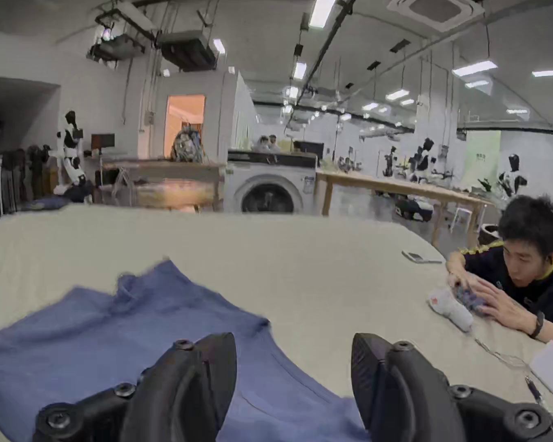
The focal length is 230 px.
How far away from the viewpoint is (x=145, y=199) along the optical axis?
5.771ft

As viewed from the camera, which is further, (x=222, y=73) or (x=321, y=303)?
(x=222, y=73)

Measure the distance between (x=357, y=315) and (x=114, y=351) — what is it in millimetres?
429

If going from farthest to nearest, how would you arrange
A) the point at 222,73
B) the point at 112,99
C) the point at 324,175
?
the point at 222,73 → the point at 112,99 → the point at 324,175

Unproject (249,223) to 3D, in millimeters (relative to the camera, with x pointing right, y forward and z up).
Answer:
(-106, 913, -9)

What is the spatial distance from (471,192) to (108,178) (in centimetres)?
776.3

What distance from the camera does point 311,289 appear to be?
484 mm

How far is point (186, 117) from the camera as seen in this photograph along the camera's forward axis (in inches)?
231.39

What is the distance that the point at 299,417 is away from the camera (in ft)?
0.678

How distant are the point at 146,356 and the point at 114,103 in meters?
6.762

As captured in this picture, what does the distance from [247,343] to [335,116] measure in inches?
297.71

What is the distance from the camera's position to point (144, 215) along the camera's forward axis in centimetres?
89.9

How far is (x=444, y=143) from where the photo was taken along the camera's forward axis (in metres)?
5.125

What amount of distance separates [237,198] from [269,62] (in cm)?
624.0

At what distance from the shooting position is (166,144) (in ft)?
19.577

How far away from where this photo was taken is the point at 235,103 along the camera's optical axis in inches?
227.23

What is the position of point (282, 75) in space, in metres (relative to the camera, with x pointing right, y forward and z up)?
(0.099, 6.141, 4.373)

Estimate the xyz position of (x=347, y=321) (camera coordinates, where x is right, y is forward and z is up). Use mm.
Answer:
(129, 386, -184)

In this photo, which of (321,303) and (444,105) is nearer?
(321,303)

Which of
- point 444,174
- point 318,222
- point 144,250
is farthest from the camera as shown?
point 444,174

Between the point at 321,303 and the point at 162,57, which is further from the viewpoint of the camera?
the point at 162,57

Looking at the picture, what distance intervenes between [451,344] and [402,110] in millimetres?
8236

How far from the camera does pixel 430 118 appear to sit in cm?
503.1
